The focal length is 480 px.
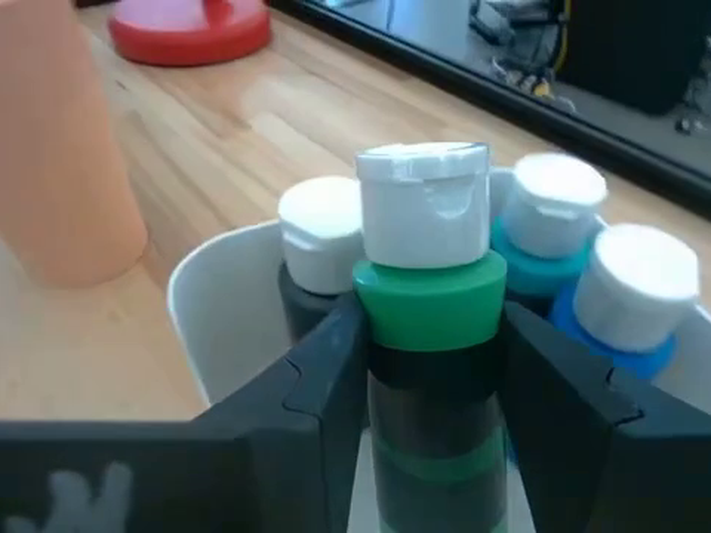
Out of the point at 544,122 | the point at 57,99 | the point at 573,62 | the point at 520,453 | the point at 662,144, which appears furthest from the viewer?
the point at 573,62

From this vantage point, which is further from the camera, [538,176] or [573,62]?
[573,62]

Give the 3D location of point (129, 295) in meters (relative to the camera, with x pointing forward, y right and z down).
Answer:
(0.249, -0.112, 0.014)

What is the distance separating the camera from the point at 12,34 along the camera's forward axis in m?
0.172

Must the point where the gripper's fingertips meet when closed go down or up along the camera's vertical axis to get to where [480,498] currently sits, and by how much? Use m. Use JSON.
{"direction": "down", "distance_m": 0.033}

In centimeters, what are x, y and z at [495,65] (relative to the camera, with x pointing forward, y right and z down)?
(232.1, 69.4, -99.2)

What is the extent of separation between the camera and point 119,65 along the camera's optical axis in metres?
0.443

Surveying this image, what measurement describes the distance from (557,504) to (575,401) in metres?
0.019

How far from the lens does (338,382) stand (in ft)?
0.228

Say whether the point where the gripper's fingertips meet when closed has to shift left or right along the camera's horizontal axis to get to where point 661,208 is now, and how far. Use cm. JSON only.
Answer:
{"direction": "right", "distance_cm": 17.4}

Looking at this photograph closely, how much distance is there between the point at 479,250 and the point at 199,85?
38.5cm

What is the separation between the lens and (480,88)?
0.377 meters

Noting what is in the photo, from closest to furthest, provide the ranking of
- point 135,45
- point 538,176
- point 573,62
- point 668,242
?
point 668,242
point 538,176
point 135,45
point 573,62

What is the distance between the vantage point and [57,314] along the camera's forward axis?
242 millimetres

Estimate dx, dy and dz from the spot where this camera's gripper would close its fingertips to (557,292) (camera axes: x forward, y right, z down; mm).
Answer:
(34, 42, -11)

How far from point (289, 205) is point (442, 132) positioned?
25.4 centimetres

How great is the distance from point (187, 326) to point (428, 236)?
0.085m

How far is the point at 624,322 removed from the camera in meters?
0.115

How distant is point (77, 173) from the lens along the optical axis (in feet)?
0.709

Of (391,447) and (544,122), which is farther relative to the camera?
(544,122)

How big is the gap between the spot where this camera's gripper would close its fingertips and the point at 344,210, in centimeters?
4.6

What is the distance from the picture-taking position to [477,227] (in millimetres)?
94

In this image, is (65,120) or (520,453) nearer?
(520,453)

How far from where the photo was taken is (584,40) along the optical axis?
2.064 m

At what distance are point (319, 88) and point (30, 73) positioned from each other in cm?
25.6

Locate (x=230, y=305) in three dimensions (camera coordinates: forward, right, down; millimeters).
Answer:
(161, -40, 13)

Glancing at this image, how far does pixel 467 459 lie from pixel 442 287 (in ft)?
0.130
